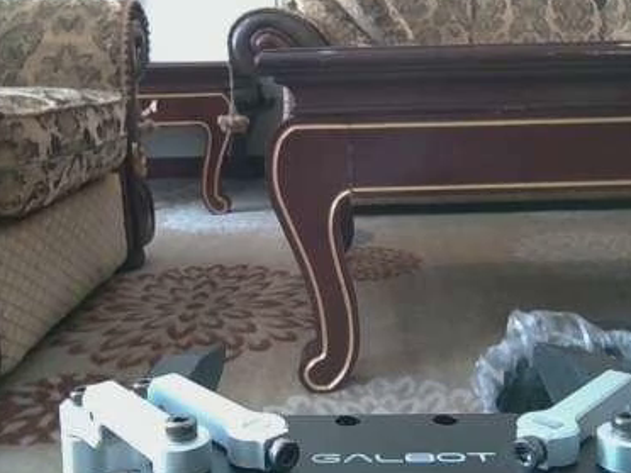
Q1. Which is the far one, the spot at (489, 148) or the spot at (333, 38)?
A1. That would be the spot at (333, 38).

Q2. What distance is the spot at (419, 50) from the camera at? Measure in m.
A2. I'd estimate 0.868 m.

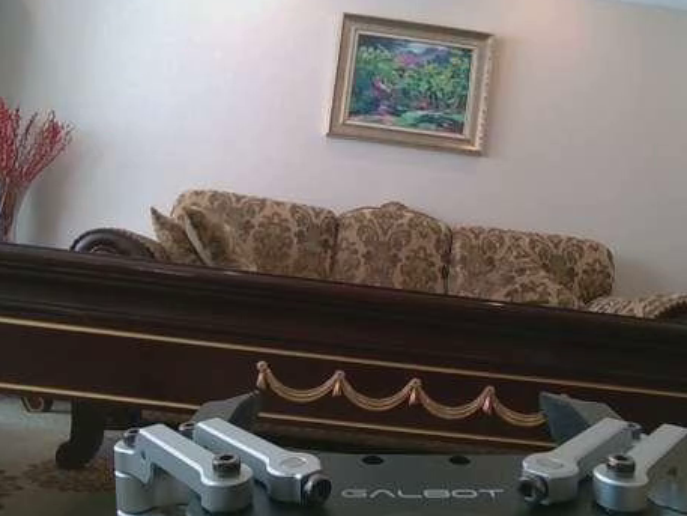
Q3. Which is the far one, the spot at (540, 333) or the spot at (93, 158)?
A3. That would be the spot at (93, 158).

Q4. What distance is the spot at (584, 100) from the camera at? Measure in m.
A4. I'd estimate 2.989 m.

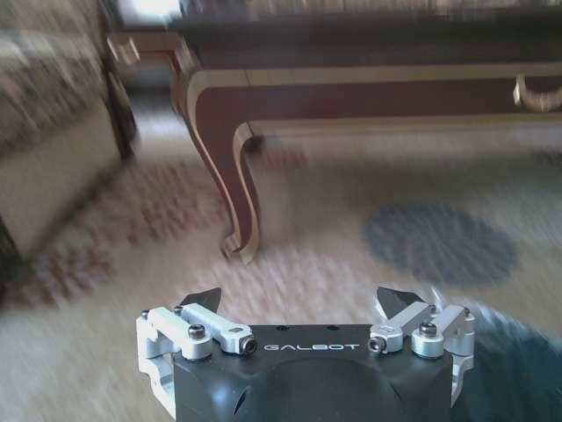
Q5. Which is the far one, the spot at (482, 264) or the spot at (110, 383)?
A5. That would be the spot at (482, 264).

Q6. What distance is the spot at (499, 217) from the camera at? Measure in m.
A6. I'd estimate 0.948 m.

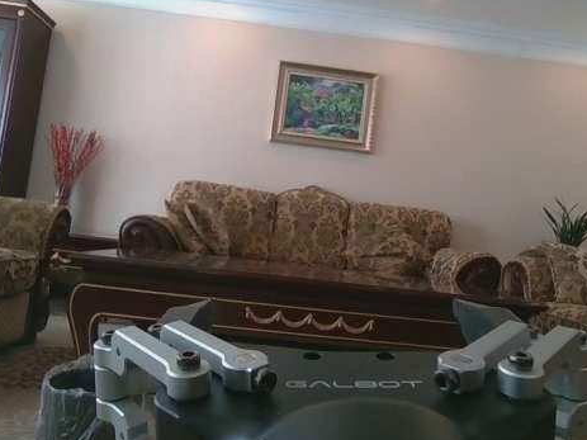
Q7. What distance is the spot at (476, 192) from the camera at? Measure in m.
A7. I'd estimate 3.844 m.

